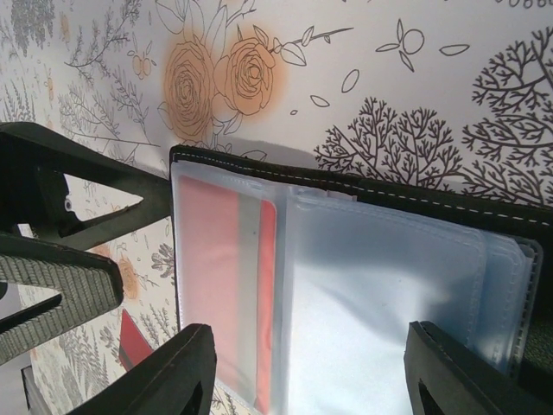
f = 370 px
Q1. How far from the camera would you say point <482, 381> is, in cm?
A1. approximately 5.9 centimeters

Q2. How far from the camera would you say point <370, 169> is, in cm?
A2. approximately 10.3 centimeters

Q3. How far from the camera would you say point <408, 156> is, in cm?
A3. approximately 9.4 centimeters

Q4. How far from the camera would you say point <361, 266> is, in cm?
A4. approximately 9.9 centimeters

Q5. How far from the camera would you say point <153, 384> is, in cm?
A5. approximately 6.5 centimeters

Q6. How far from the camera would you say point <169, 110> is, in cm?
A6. approximately 17.6 centimeters

